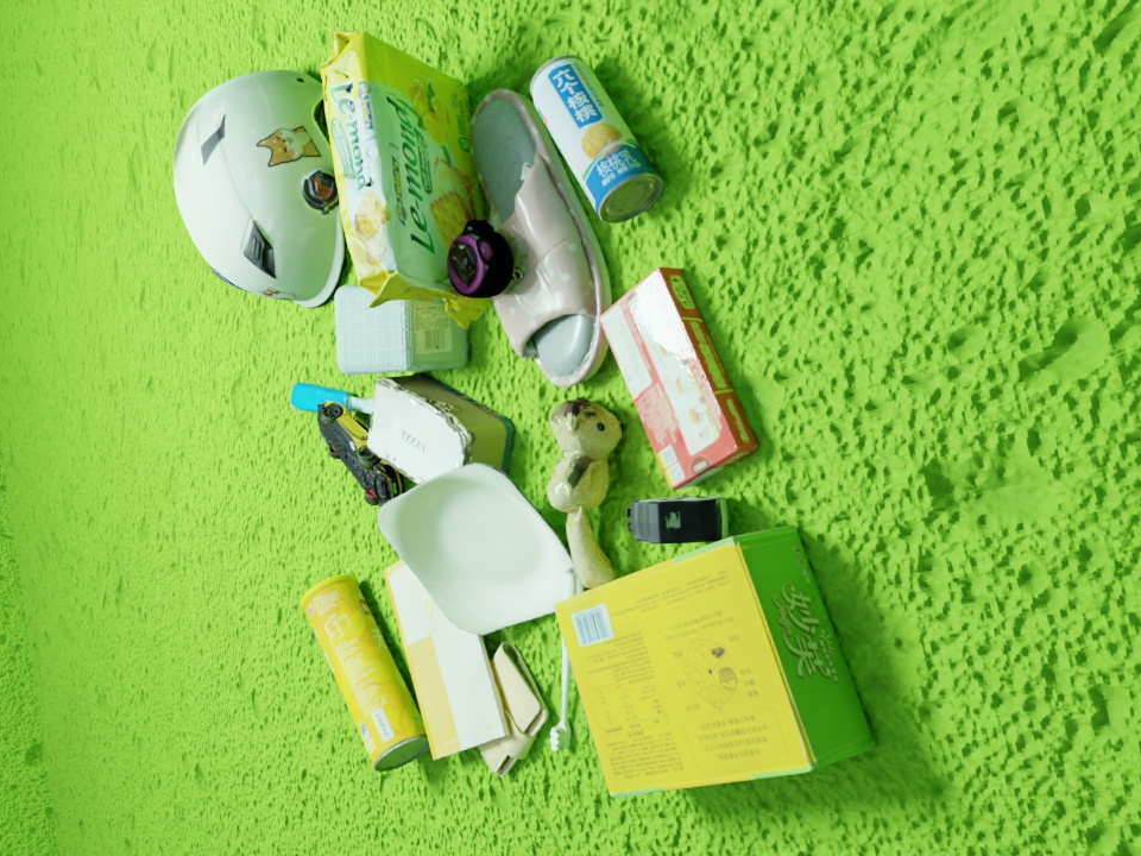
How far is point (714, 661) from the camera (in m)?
0.760
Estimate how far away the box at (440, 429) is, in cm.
106.6
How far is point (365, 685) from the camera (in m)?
1.170
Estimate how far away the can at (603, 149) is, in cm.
84.7
